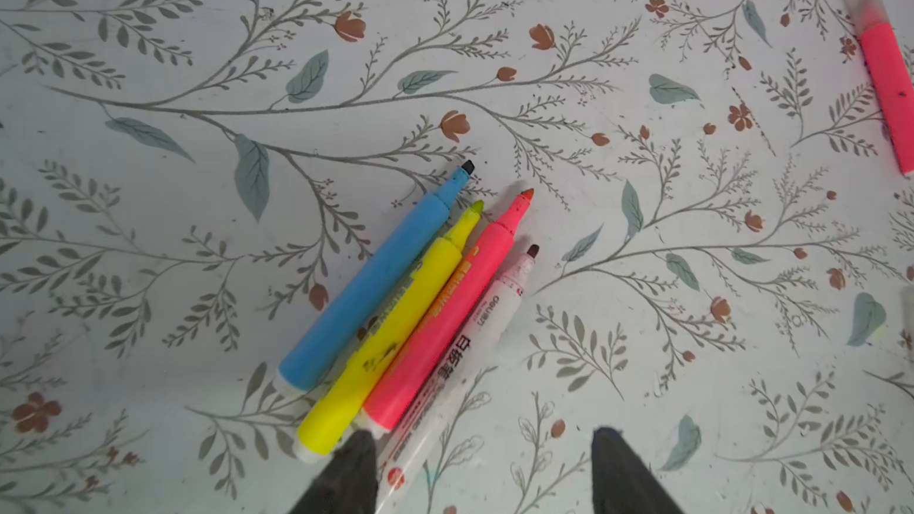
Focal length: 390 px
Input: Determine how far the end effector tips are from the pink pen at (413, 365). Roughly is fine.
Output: Approx. 8 centimeters.
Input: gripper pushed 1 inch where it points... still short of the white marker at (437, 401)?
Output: Yes.
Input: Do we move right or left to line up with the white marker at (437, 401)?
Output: Left.
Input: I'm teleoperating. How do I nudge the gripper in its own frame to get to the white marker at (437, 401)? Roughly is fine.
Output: Left: 2 centimeters, down: 4 centimeters, forward: 5 centimeters.
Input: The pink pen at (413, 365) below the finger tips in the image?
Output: No.
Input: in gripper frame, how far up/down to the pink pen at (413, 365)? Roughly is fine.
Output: Down: 4 centimeters.
